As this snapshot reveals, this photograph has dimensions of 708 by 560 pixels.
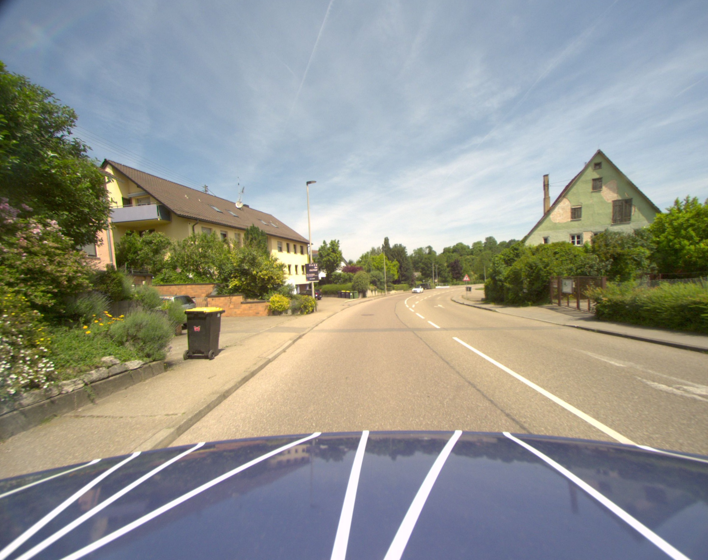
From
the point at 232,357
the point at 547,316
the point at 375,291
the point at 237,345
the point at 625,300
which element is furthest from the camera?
the point at 375,291

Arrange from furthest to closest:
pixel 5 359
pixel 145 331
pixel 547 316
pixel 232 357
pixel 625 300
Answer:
pixel 547 316, pixel 625 300, pixel 232 357, pixel 145 331, pixel 5 359

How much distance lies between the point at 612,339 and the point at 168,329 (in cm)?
1130

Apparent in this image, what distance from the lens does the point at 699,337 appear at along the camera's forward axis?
261 inches

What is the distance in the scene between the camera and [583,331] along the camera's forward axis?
8981 millimetres

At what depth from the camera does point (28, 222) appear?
515cm

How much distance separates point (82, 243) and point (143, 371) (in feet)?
13.2

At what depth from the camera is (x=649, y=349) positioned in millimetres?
6371

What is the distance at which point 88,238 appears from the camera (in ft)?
20.2

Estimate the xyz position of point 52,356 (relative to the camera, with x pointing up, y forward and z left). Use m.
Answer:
(-1.09, 3.99, 4.21)

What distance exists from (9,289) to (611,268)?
23.8 meters

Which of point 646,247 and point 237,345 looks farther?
point 646,247

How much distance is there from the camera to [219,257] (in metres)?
17.0

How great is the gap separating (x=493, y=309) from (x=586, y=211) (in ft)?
47.6

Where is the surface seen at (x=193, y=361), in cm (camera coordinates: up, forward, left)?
(-167, 569, 328)

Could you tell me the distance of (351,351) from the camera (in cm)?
731

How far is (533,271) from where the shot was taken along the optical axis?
56.2 ft

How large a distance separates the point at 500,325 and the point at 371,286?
35.3m

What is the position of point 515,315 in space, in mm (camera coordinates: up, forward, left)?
(-1976, 14624, -8932)

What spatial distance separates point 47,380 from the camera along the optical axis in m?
3.39

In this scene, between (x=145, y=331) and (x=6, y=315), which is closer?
(x=6, y=315)

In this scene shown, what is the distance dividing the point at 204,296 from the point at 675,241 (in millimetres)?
29145

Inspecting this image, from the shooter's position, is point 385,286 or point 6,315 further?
point 385,286
